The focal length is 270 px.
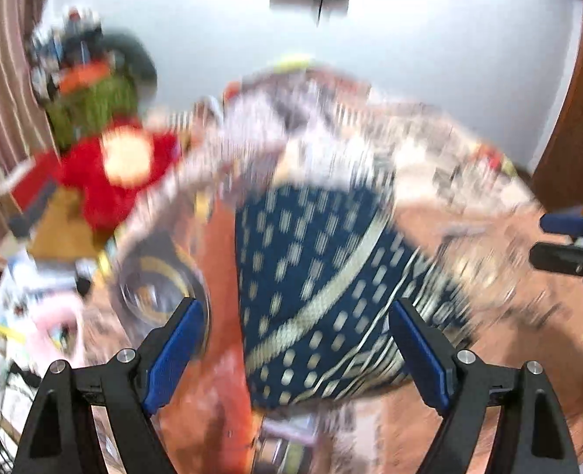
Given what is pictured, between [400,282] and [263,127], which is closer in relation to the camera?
[400,282]

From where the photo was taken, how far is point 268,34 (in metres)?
1.166

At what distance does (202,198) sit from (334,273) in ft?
0.690

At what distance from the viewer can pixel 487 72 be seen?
118.6cm

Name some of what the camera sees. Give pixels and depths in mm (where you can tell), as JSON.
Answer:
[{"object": "orange printed bedspread", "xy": [512, 341], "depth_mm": 200}, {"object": "red soft toy", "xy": [116, 171], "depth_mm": 424}, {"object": "gold band", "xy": [320, 306]}]

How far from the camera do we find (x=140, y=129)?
0.504 m

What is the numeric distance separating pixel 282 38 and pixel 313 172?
3.954ft

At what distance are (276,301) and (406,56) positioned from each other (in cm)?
164.9

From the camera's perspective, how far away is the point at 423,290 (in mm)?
233

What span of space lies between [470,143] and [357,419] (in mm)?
743

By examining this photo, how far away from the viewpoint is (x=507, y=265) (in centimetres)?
30.9

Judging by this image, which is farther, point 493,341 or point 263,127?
point 263,127

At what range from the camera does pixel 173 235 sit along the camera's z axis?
0.312 m

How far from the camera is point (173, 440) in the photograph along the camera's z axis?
0.187 m

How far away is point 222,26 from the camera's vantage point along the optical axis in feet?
3.636

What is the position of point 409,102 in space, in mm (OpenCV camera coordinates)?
(386, -439, 742)

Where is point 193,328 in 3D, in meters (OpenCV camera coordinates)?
(-0.041, 0.038, 0.101)

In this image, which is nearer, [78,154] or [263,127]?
[78,154]
